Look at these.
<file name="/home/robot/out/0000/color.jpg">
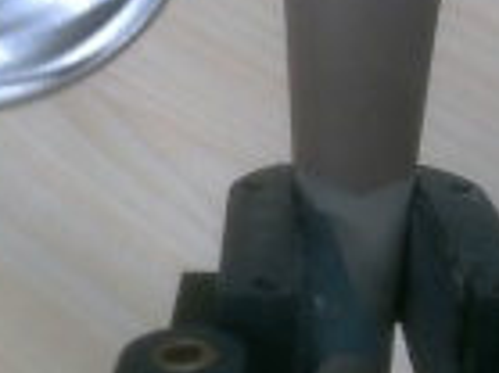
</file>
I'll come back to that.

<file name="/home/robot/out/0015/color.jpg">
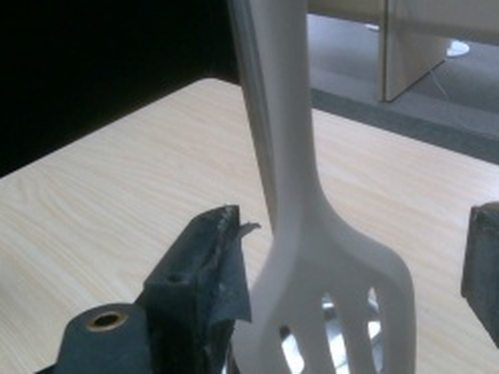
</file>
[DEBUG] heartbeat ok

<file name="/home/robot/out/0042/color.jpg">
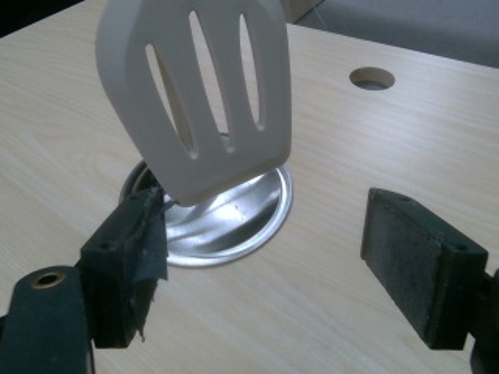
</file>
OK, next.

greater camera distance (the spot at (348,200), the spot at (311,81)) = spot at (311,81)
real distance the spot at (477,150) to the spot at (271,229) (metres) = 0.20
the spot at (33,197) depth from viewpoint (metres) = 0.30
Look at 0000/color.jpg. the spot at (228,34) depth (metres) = 0.27
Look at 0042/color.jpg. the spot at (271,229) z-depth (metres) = 0.26
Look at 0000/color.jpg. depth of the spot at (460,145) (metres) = 0.25
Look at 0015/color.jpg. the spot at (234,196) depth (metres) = 0.50
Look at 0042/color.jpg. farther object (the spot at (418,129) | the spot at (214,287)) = spot at (418,129)
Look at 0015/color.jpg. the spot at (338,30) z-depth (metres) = 2.70
